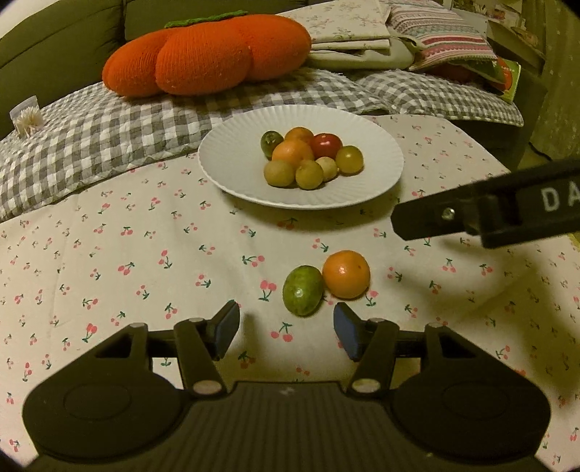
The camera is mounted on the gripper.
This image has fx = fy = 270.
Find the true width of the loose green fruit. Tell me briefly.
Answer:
roughly 0.028 m
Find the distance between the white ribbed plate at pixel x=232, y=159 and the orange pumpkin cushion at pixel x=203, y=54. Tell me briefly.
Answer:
Just about 0.153 m.
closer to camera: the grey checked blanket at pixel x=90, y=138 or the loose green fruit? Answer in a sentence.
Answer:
The loose green fruit is in front.
